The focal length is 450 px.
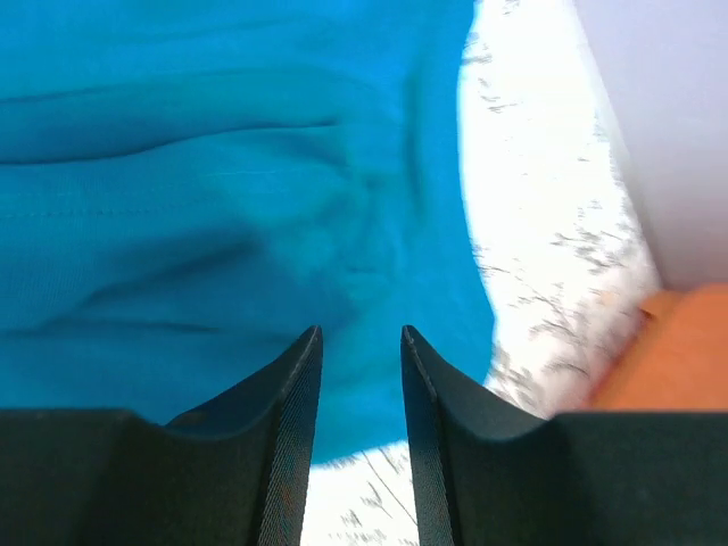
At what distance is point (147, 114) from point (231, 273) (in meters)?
0.056

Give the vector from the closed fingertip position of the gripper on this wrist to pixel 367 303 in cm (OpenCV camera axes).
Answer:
(0.3, -0.9, 3.4)

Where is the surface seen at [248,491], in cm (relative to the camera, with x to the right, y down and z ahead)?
(-1.5, 2.8, 5.9)

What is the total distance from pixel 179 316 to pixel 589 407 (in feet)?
0.795

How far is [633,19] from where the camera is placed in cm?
22.6

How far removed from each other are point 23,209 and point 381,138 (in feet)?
0.395

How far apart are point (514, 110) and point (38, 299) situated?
20.6 cm

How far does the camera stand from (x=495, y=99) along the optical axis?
0.207 meters

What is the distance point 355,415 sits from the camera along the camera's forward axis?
190 mm

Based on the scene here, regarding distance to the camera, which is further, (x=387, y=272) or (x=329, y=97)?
(x=387, y=272)

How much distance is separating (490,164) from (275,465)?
0.584 ft

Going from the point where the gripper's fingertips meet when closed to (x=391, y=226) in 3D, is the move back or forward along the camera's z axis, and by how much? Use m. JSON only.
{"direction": "forward", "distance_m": 0.036}

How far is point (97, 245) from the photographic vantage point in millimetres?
127

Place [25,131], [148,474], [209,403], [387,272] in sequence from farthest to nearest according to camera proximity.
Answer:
1. [387,272]
2. [25,131]
3. [209,403]
4. [148,474]

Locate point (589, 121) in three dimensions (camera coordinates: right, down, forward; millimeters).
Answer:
(123, -86, 242)

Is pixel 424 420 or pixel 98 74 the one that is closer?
pixel 424 420

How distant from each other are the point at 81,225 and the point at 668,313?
12.17 inches

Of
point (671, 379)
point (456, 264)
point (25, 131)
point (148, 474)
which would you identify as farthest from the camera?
point (671, 379)

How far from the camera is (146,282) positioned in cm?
14.1

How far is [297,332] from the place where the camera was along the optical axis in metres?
0.169

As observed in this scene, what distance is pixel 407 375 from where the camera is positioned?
0.414 feet

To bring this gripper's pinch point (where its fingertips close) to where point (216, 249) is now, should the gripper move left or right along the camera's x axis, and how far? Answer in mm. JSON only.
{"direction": "left", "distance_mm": 47}

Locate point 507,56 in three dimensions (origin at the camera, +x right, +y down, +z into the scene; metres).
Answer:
(0.067, -0.103, 0.207)

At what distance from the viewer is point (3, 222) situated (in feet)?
0.391

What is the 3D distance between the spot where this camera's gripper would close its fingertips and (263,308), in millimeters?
38

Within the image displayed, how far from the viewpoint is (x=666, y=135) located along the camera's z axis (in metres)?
0.258

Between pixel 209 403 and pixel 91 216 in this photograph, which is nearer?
pixel 209 403
